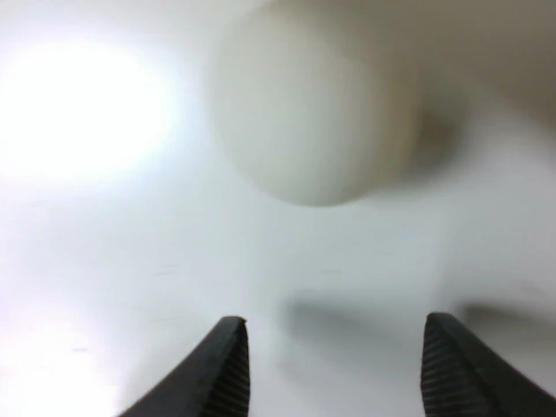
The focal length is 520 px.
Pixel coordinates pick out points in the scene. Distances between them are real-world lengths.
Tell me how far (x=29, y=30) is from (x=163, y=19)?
0.110ft

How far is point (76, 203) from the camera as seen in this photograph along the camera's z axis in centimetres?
13.7

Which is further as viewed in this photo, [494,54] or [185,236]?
[185,236]

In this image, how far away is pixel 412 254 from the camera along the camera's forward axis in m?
0.12

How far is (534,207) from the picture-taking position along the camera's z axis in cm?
11.6

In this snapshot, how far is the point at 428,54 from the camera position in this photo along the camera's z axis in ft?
0.38

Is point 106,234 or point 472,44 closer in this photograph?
point 472,44

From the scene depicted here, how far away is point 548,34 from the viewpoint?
0.359 ft

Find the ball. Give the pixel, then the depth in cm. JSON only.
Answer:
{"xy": [310, 110], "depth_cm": 12.2}

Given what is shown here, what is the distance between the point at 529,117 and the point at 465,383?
61 mm

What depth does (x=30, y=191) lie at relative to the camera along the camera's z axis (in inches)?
5.48

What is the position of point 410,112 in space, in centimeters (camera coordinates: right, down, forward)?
(3.0, -2.2, 11.8)

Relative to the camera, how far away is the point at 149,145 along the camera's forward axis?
0.13m

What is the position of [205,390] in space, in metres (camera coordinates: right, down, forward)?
(-0.012, 0.029, 0.085)

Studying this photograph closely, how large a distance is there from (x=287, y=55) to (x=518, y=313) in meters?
0.08

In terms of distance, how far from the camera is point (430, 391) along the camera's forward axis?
0.351 feet

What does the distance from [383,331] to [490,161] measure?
4.8 centimetres
